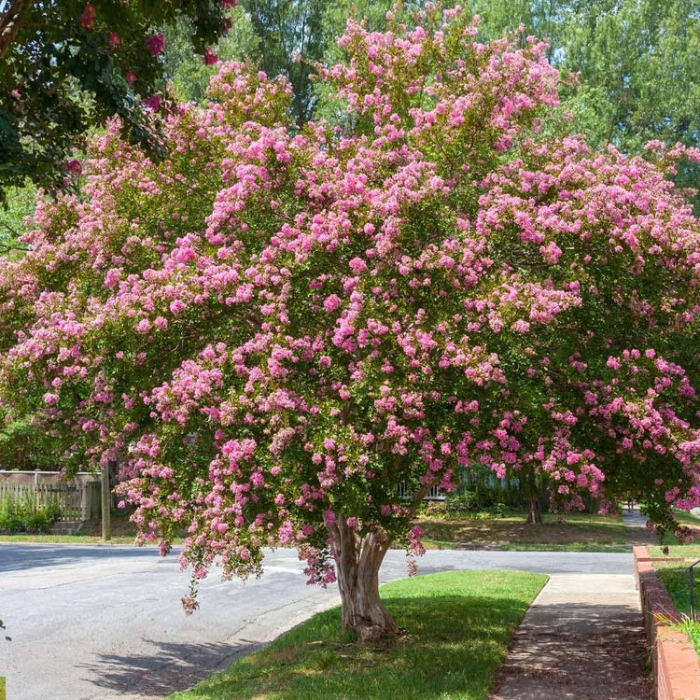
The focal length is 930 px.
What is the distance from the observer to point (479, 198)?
31.8 ft

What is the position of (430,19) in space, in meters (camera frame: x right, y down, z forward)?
(1.02, -4.19, 11.81)

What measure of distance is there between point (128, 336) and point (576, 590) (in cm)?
958

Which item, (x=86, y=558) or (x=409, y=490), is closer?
(x=409, y=490)

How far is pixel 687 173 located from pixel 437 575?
17072mm

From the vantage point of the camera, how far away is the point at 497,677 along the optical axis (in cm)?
934

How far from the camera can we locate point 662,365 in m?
8.92

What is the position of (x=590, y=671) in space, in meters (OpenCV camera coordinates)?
(2.48, 3.32, 9.63)

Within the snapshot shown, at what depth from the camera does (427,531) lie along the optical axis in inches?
1067

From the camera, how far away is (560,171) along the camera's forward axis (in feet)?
31.6

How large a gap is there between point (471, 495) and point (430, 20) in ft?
71.2

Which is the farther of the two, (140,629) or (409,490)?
(140,629)

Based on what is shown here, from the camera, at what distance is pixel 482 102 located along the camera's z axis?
32.8ft

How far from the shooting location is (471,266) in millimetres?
9102

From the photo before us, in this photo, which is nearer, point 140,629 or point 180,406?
point 180,406

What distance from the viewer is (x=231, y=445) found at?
9.16 metres

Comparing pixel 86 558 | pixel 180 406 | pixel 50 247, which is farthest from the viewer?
pixel 86 558

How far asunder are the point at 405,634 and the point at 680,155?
21.6ft

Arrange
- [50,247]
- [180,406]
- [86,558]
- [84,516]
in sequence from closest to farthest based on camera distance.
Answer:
[180,406], [50,247], [86,558], [84,516]

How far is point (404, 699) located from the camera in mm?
8367

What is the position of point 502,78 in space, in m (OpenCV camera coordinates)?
(1.66, -2.95, 10.13)

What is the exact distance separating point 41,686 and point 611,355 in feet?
22.7

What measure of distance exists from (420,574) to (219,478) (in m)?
9.93
